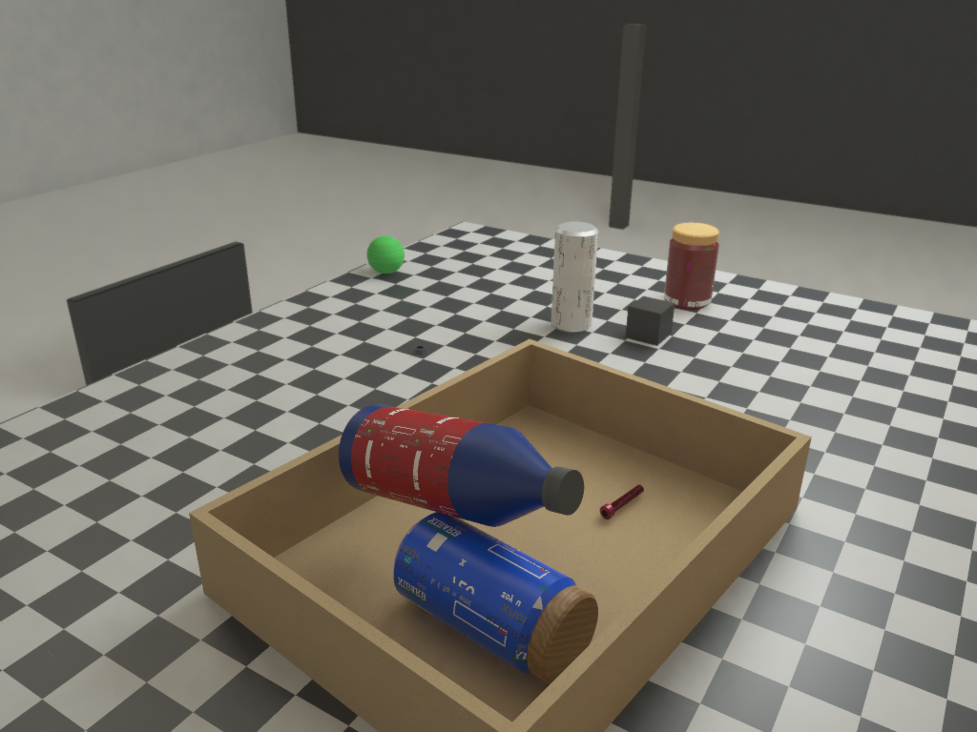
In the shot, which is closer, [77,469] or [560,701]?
[560,701]

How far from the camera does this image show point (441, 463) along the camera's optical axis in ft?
1.88

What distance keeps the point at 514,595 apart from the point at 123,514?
1.247ft

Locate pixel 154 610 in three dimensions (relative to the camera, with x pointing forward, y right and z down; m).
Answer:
(0.618, -0.247, 0.181)

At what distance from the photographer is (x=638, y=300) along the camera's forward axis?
1057 millimetres

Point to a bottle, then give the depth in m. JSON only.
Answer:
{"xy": [453, 466], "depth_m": 0.565}

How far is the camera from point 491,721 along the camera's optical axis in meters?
0.44

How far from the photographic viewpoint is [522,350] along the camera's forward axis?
2.806 ft

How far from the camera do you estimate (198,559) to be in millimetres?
619

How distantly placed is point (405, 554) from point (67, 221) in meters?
3.56

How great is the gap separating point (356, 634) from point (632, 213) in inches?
136.59

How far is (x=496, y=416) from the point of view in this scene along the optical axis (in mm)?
855

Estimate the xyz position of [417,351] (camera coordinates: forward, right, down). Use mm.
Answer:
(1010, -86, -18)

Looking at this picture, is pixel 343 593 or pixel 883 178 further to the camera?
pixel 883 178

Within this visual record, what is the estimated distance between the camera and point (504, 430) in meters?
0.57

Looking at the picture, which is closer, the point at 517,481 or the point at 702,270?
the point at 517,481

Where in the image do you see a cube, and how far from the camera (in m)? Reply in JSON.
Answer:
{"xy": [650, 320], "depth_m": 1.031}

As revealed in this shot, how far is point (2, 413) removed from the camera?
2.11 m

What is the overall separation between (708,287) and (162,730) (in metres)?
0.86
